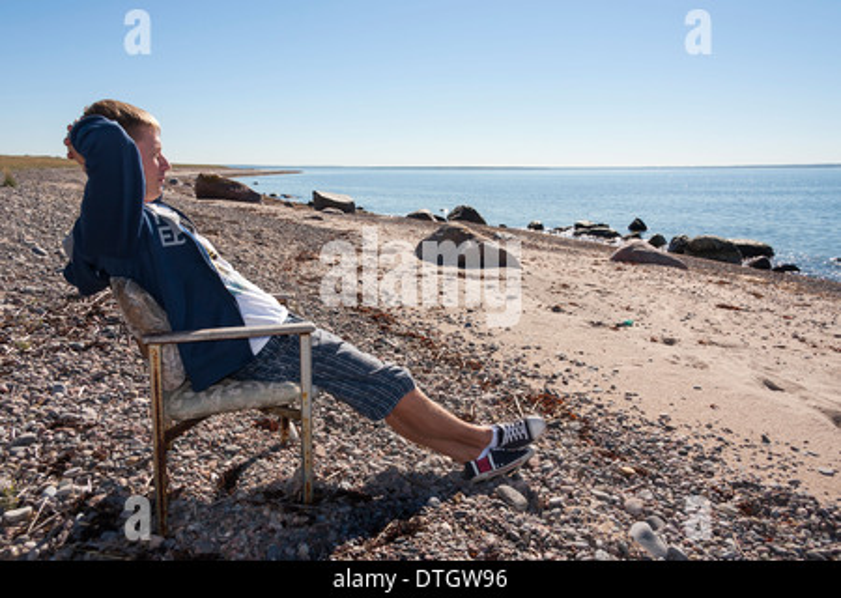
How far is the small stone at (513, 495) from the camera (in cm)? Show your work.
Endpoints: (498, 485), (527, 508)
Real size ≈ 24.2 cm
Size in the image = sqrt((527 - 498)^2 + (508 - 485)^2) = 37 px
Focal length ≈ 580 px
Distance = focal length * real size / size in the image = 580 * 24.2 / 37 = 379.4 cm
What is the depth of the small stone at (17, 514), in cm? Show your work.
Endpoints: (2, 518), (32, 511)
Real size ≈ 16.9 cm
Size in the image = sqrt((32 - 2)^2 + (518 - 511)^2) = 31 px
Distance = focal length * real size / size in the image = 580 * 16.9 / 31 = 316.2 cm
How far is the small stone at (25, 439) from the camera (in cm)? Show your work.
Endpoints: (10, 445), (36, 436)
Real size ≈ 18.7 cm
Size in the image = sqrt((36 - 10)^2 + (445 - 436)^2) = 28 px
Distance = focal length * real size / size in the image = 580 * 18.7 / 28 = 387.4 cm
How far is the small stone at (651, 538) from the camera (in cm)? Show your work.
Endpoints: (632, 524), (665, 558)
Real size ≈ 28.6 cm
Size in the image = sqrt((665 - 632)^2 + (558 - 524)^2) = 47 px
Distance = focal length * real size / size in the image = 580 * 28.6 / 47 = 352.9 cm
